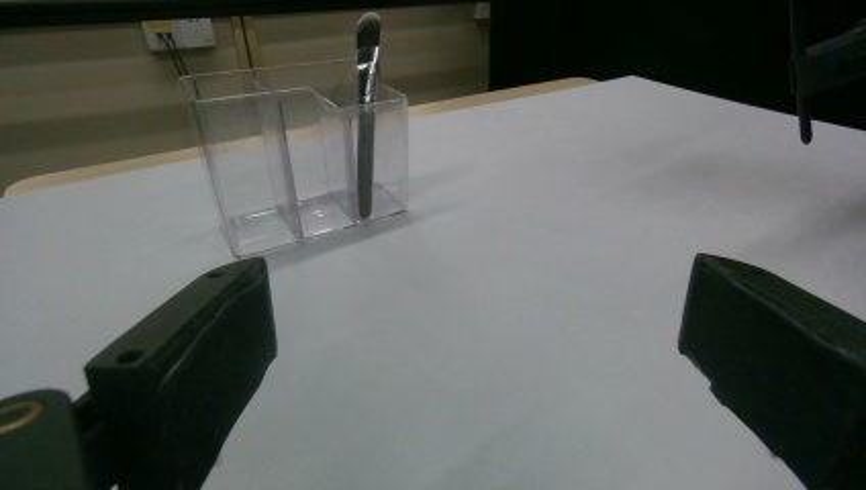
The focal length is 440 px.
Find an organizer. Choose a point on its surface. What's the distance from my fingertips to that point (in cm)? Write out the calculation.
Where the fingertips would meet: at (474, 270), depth ≈ 11.2 cm
Organizer: at (278, 117), depth ≈ 24.6 cm
Ahead = object depth − fingertip depth = 24.6 − 11.2 = 13.4 cm
Right of the fingertips ≈ -9.6 cm
Down from the fingertips ≈ -7.7 cm
Total distance = √(ahead² + right² + down²) = √(13.4² + (-9.6)² + (-7.7)²) = 18.2 cm
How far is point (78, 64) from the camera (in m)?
1.119
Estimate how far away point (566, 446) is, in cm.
17.9
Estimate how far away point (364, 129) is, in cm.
27.8
